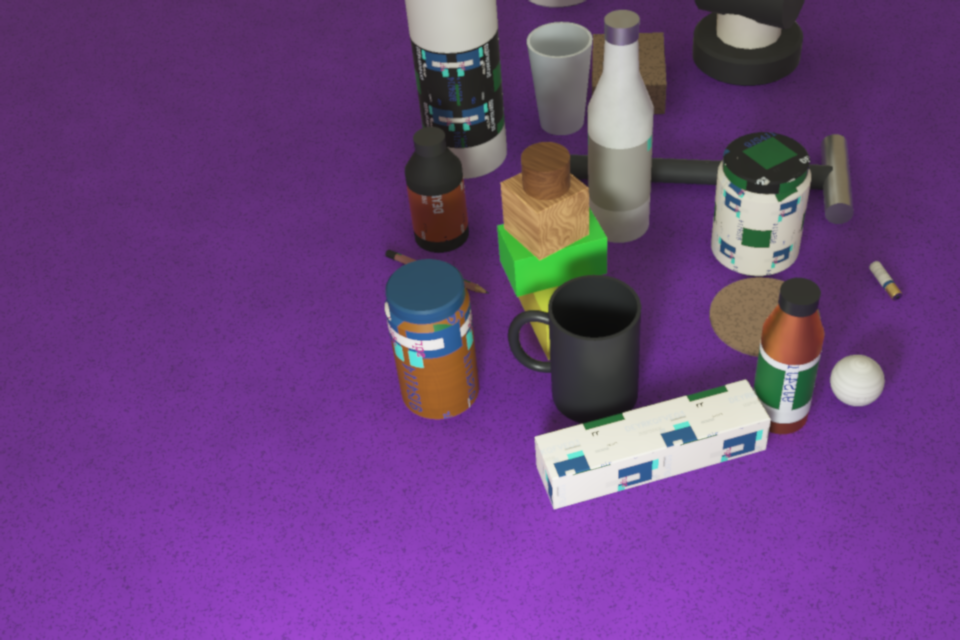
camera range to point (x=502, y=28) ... 1416 mm
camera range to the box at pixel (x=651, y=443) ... 899 mm
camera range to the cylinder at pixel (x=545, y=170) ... 929 mm
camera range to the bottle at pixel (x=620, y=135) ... 1033 mm
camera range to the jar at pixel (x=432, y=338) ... 906 mm
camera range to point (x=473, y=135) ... 1176 mm
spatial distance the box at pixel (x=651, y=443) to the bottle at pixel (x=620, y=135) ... 296 mm
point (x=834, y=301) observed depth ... 1048 mm
